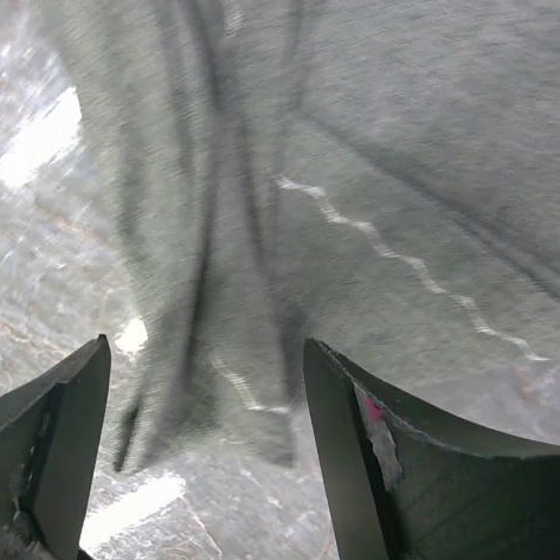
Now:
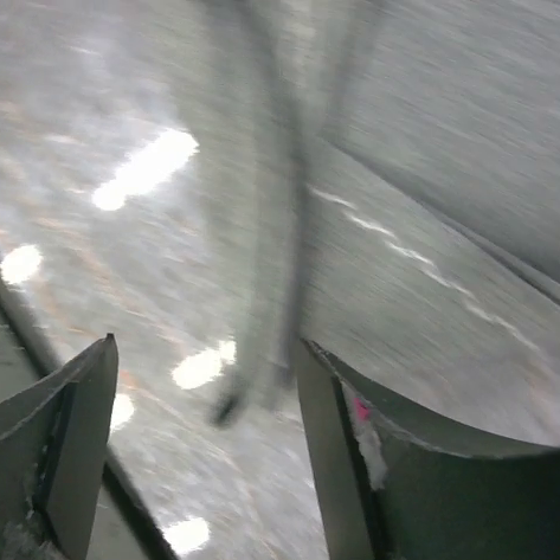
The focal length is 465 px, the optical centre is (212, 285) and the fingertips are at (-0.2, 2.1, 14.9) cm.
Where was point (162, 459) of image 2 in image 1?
[96, 503]
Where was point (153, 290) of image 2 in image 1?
[39, 308]
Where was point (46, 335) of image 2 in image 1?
out of view
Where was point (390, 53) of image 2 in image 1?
out of view
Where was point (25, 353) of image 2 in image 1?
out of view
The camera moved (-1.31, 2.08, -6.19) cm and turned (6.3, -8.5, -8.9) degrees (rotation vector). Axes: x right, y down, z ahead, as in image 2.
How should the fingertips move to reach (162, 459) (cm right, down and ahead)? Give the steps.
In image 1: (96, 503)
Lens distortion: small
With the camera's turn undone = (96, 503) rotated by (-6.3, 8.5, 8.9) degrees = (126, 544)
Disparity in y = 544 − 459 = 85 px
Pixels from centre = 544 − 285 = 259 px
Depth = (focal length × move down − pixels from centre × move ahead) ÷ disparity = (465 × 2.08 − 259 × (-6.19)) ÷ 85 = (967.2 − (-1603.21)) ÷ 85 = 2570.41 ÷ 85 = 30.2 cm
Right of the camera = (x − centre x) × depth ÷ focal length = (162 − 212) × 30.2 ÷ 465 = -3.2 cm
Down from the camera = (y − centre y) × depth ÷ focal length = (459 − 285) × 30.2 ÷ 465 = 11.3 cm
Offset = (right, down, depth) − fingertips = (-3.2, 11.3, 30.2) − (-0.2, 2.1, 14.9) = (-3.0, 9.2, 15.3) cm
Would closing now pinch that exact spot? no
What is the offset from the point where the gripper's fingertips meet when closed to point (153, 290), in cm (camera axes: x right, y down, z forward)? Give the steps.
In image 1: (39, 308)
Lens distortion: small
With the camera's turn undone = (39, 308) rotated by (-6.3, 8.5, 8.9) degrees = (107, 336)
Disparity in x = 107 − 153 = -46 px
Pixels from centre = 107 − 212 = -105 px
Depth = (focal length × move right − pixels from centre × move ahead) ÷ disparity = (465 × (-1.31) − (-105) × (-6.19)) ÷ (-46) = (-609.15 − 649.95) ÷ (-46) = -1259.1 ÷ (-46) = 27.4 cm
Right of the camera = (x − centre x) × depth ÷ focal length = (153 − 212) × 27.4 ÷ 465 = -3.5 cm
Down from the camera = (y − centre y) × depth ÷ focal length = (290 − 285) × 27.4 ÷ 465 = 0.3 cm
Offset = (right, down, depth) − fingertips = (-3.5, 0.3, 27.4) − (-0.2, 2.1, 14.9) = (-3.3, -1.8, 12.5) cm
Would closing now pinch that exact spot? no
